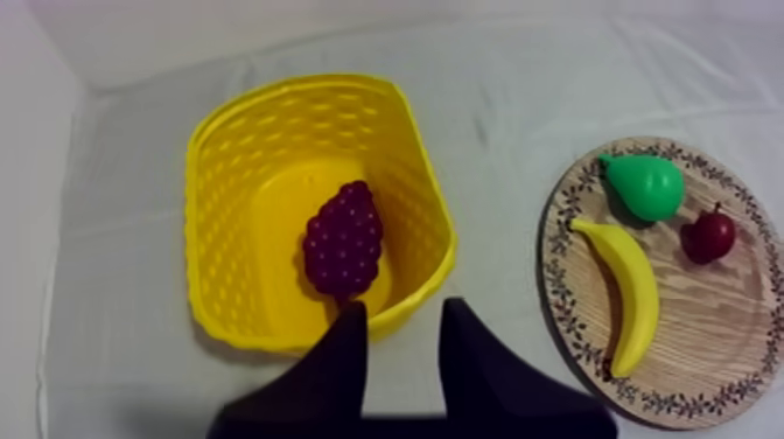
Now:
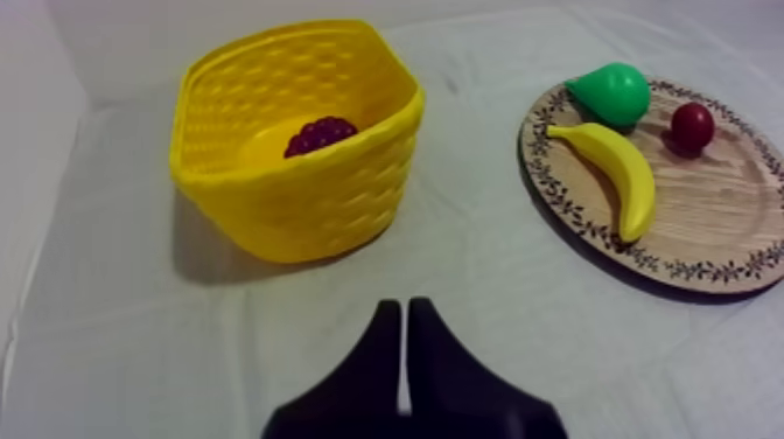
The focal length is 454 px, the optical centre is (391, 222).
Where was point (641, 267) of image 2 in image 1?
[620, 398]
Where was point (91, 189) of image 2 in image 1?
[95, 214]
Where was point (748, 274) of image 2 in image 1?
[711, 410]
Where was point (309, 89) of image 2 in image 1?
[327, 135]
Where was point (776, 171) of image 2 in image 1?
[777, 288]
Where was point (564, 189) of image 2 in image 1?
[572, 301]
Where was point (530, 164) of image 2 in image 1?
[546, 266]
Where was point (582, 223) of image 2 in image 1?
[581, 345]
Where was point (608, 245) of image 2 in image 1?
[598, 373]
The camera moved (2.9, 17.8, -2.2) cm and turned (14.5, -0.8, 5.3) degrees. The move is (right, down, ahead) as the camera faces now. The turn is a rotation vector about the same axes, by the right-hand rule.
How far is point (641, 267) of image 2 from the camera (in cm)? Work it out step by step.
Match in image 1: (620, 398)
Lens distortion: too large to triangulate
Depth by eye ≈ 30.8 cm
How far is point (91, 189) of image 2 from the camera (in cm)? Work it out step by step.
Match in image 1: (95, 214)
Lens distortion: too large to triangulate
Depth by eye ≈ 46.6 cm
